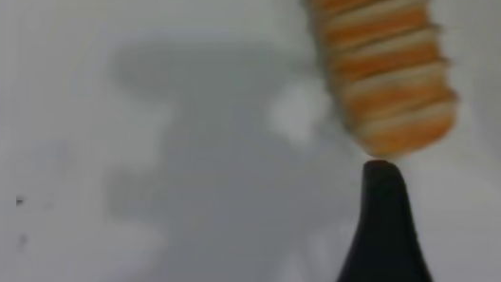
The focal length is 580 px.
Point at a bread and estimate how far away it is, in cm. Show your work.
Position in the image: (387, 65)
Endpoints: (316, 32), (428, 0)
Span in pixels = √((428 - 316)² + (32 - 0)²) = 116 px
Physical span ≈ 6.2 cm
Distance from the camera = focal length · physical span / span in pixels = 580 · 6.2 / 116 = 31.0 cm
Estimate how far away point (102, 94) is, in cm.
31.8
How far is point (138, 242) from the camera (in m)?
0.312
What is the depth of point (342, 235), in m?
0.327
